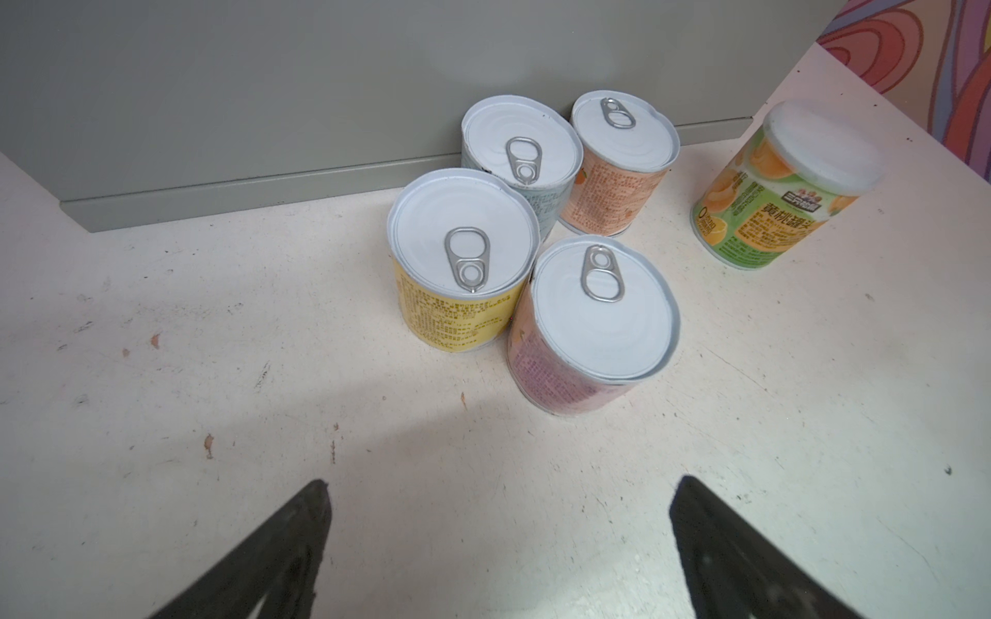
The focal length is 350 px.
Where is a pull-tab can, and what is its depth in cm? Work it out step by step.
Position in the image: (596, 323)
Edges: (542, 254), (626, 390)
Apparent span = sqrt((626 - 542)^2 + (390 - 254)^2) = 160 px
Actual span ≈ 7.1 cm
Distance = focal length * actual span / apparent span = 350 * 7.1 / 160 = 15.5 cm
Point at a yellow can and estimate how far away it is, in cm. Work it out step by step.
Position in the image: (462, 230)
Edges: (395, 270), (538, 245)
Apparent span = sqrt((538 - 395)^2 + (270 - 245)^2) = 145 px
Actual span ≈ 7.0 cm
Distance = focal length * actual span / apparent span = 350 * 7.0 / 145 = 16.9 cm
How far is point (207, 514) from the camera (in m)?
0.153
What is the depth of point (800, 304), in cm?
26.9
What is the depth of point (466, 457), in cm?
18.2
